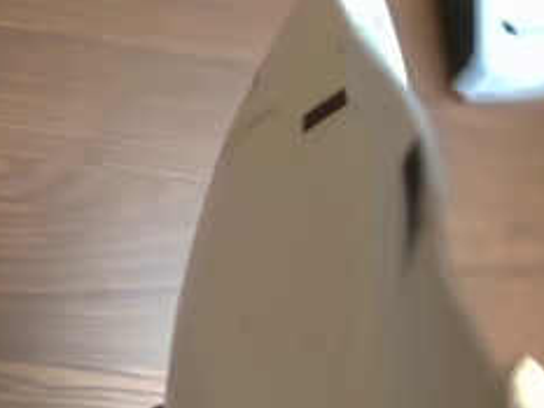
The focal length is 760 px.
is the camera less than 0.6 m away from the spot at pixel 36,236 yes
Camera-to-spot at pixel 232,68 range? In metres, please. Roughly is fine. around 0.53 m
What's the range from the camera to the spot at pixel 12,29? In metres, please. Roughly is fine. around 0.49 m
